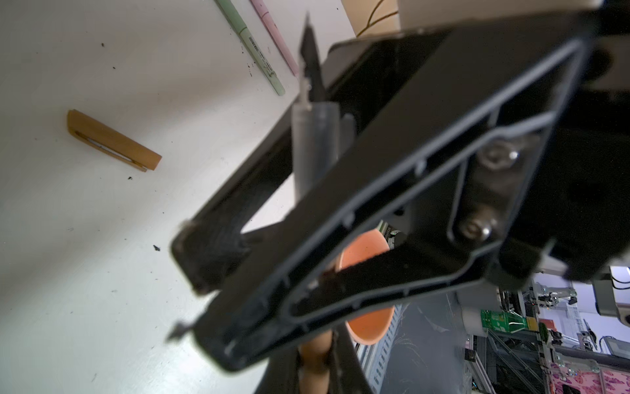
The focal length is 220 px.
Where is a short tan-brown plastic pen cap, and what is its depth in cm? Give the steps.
Position in the image: (114, 140)
Opposite edges: (105, 153), (116, 131)
Apparent size = sqrt((116 - 105)**2 + (153 - 131)**2) = 25 px
True size ~ 1.8 cm
Distance from the camera = focal length * true size / apparent size = 220 * 1.8 / 25 = 15.8 cm
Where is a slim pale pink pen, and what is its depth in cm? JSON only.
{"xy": [273, 33], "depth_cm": 30.5}
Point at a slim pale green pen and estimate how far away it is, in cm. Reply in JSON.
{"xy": [250, 44], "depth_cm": 27.0}
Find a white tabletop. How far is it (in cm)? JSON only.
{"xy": [85, 239], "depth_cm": 15.1}
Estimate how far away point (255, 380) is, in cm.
21.5
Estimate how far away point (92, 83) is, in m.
0.167
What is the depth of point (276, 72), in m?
0.303
